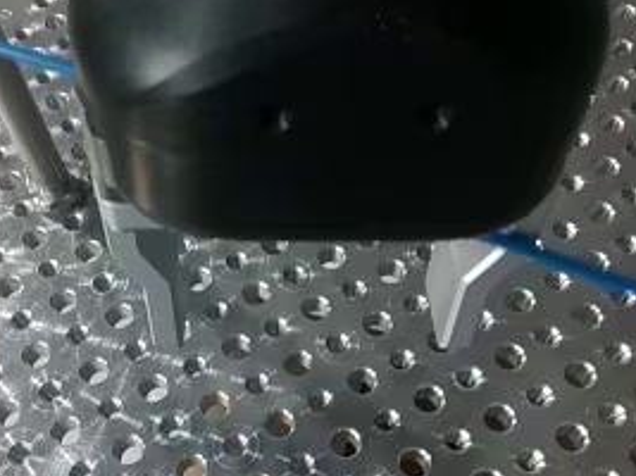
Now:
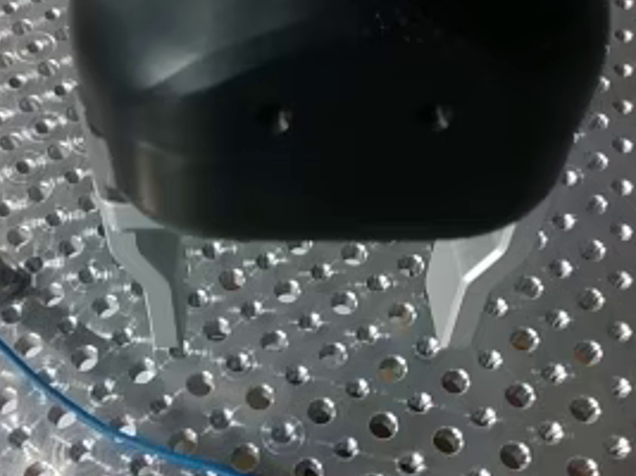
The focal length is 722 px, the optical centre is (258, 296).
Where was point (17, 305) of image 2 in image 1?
[79, 215]
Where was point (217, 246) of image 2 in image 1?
hidden
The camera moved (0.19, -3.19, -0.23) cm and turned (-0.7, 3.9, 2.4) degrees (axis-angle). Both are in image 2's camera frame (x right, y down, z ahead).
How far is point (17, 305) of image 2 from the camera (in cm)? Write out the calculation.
Match in image 1: (79, 215)
Lens distortion: small
With the camera's turn undone = (79, 215) rotated by (0.7, -3.9, -2.4) degrees = (22, 213)
Disparity in y = 213 - 305 = -92 px
Pixels from centre = 213 - 296 = -83 px
Depth = (focal length × move down - pixels from centre × move ahead) / disparity = (722 × (-3.19) - (-83) × (-0.23)) / (-92) = (-2303.18 - 19.09) / (-92) = -2322.27 / (-92) = 25.2 cm
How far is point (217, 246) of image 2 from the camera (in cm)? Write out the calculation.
Match in image 1: hidden, so can't triangulate
Estimated depth ≈ 25.9 cm
